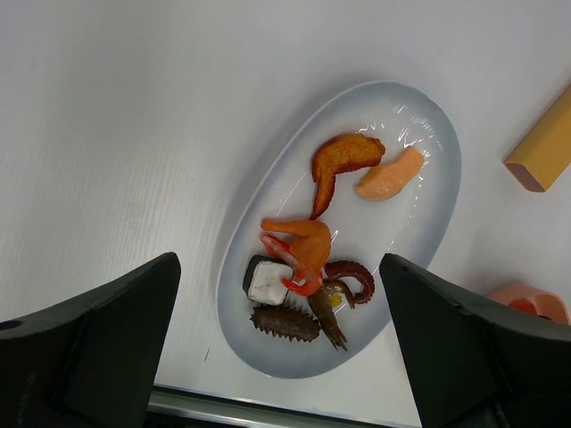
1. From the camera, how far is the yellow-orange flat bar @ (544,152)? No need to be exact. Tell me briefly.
The depth is 0.37 m.
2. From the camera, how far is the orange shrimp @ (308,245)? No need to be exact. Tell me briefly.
The depth is 0.34 m.
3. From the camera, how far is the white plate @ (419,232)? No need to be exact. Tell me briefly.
The depth is 0.37 m.
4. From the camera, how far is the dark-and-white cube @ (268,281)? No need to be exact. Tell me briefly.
The depth is 0.33 m.
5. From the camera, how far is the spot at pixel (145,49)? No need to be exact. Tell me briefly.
The depth is 0.31 m.
